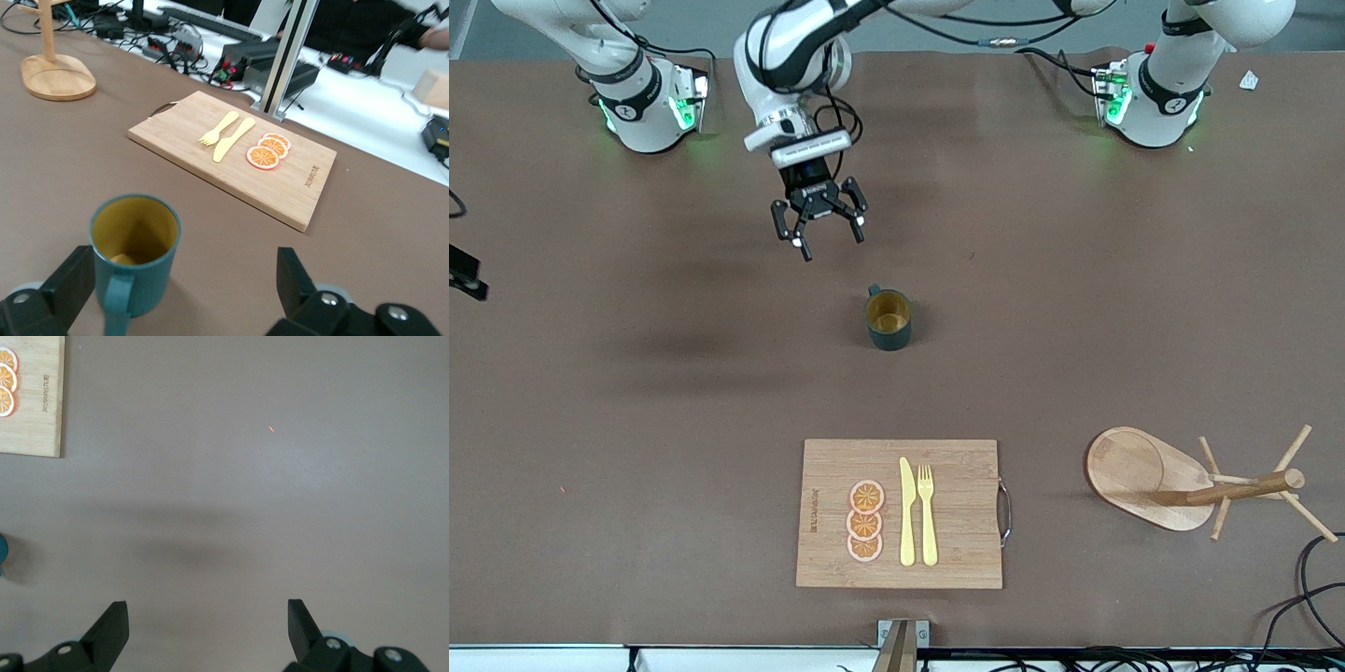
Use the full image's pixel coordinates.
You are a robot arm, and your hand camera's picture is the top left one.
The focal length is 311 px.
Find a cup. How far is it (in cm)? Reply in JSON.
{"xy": [135, 254], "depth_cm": 36.2}
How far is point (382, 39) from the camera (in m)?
1.513
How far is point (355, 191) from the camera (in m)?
0.548
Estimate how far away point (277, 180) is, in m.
0.504
